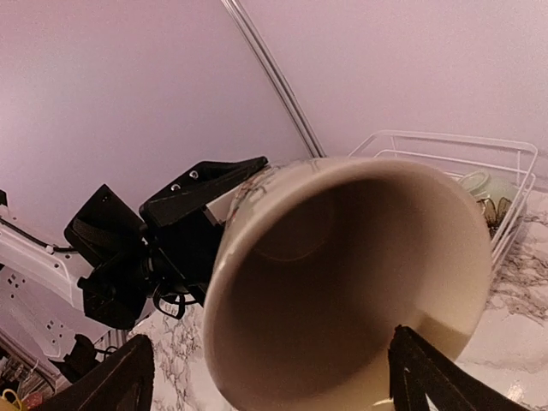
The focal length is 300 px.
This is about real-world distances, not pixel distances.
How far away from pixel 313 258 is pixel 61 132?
0.634m

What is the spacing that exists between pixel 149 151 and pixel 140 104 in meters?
0.111

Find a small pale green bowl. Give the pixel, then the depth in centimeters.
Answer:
(478, 183), 29.9 centimeters

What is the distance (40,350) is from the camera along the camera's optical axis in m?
0.566

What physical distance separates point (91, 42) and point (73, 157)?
0.883 feet

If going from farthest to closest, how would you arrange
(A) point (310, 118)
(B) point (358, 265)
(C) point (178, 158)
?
(A) point (310, 118) → (C) point (178, 158) → (B) point (358, 265)

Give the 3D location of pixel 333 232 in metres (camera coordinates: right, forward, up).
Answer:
(0.042, 0.181, -0.018)

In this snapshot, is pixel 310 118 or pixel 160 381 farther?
pixel 310 118

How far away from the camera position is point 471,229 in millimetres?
77

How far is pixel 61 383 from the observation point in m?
0.557

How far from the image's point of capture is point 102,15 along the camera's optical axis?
52.0 centimetres

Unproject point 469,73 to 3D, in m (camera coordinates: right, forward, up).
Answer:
(0.310, 0.348, 0.199)

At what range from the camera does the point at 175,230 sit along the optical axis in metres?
0.188

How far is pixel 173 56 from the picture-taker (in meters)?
0.629

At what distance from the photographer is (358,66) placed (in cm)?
53.0

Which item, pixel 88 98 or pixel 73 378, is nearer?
pixel 73 378

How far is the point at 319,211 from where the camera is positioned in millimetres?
181

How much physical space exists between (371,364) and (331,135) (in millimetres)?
722
